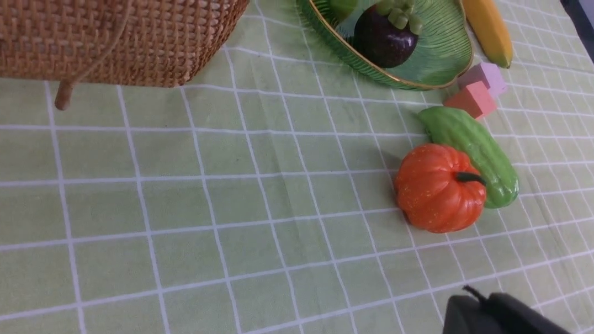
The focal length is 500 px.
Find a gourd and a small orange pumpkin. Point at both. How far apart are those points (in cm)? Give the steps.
Gourd: pixel (454, 130), depth ≈ 49.3 cm
Small orange pumpkin: pixel (439, 184), depth ≈ 42.6 cm
Offset across the image ≈ 6.6 cm
Depth offset = 49.3 - 42.6 = 6.7 cm
Distance = sqrt(offset across the image^2 + depth offset^2) = sqrt(6.6^2 + 6.7^2) = 9.4 cm
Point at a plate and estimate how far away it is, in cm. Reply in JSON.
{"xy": [439, 61], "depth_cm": 57.0}
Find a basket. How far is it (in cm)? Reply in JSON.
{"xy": [113, 42], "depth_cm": 30.4}
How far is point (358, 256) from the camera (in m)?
0.406
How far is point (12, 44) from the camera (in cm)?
29.2
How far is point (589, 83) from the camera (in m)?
0.796
